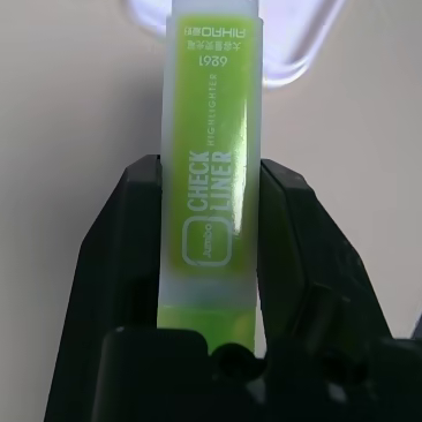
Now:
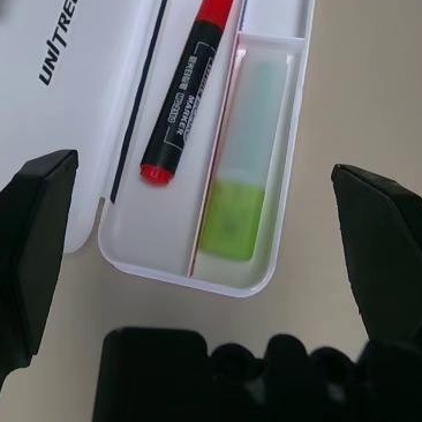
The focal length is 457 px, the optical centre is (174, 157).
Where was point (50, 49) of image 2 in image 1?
out of view
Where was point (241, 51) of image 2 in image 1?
out of view
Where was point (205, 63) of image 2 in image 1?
out of view
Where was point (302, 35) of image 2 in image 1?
out of view
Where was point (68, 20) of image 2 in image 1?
out of view
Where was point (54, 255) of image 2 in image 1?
on the gripper
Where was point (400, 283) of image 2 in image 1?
on the gripper
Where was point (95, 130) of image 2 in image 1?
out of view
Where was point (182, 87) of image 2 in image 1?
out of view
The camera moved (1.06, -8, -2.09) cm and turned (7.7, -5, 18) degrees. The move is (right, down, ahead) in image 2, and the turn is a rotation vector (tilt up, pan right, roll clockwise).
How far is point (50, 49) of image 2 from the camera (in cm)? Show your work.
In image 1: out of view, so can't triangulate
Depth by eye ≈ 21.5 cm
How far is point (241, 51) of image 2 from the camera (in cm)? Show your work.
In image 1: out of view, so can't triangulate
Depth by eye ≈ 25.6 cm
